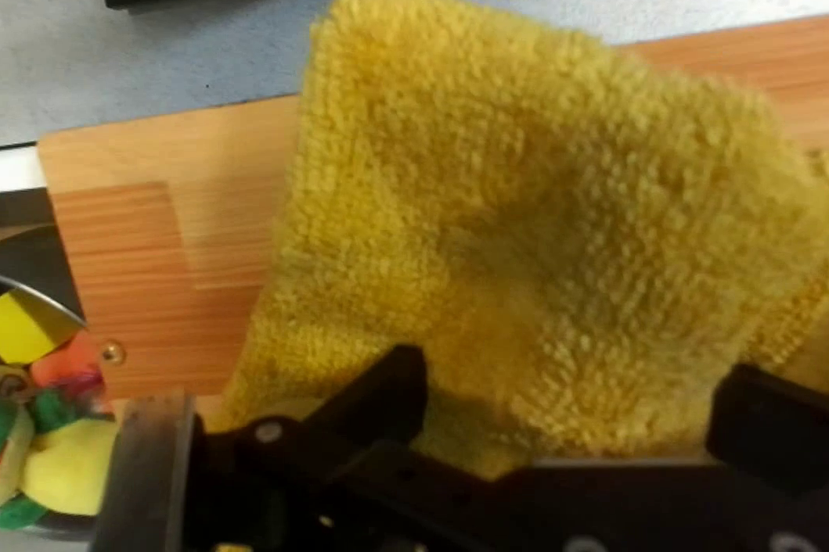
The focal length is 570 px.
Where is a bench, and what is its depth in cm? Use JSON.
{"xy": [138, 279], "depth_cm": 15.8}
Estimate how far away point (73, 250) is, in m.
0.160
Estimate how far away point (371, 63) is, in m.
0.111
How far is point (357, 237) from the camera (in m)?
0.121
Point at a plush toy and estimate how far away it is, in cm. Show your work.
Position in the image: (73, 467)
Edge pixels: (37, 395), (37, 520)
Size in pixels = 520 − 395 = 125 px
Real size ≈ 4.9 cm
Depth = focal length × real size ÷ size in pixels = 570 × 4.9 ÷ 125 = 22.3 cm
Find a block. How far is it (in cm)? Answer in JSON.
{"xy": [17, 327], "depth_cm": 24.6}
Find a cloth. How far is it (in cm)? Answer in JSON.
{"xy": [506, 247], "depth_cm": 12.1}
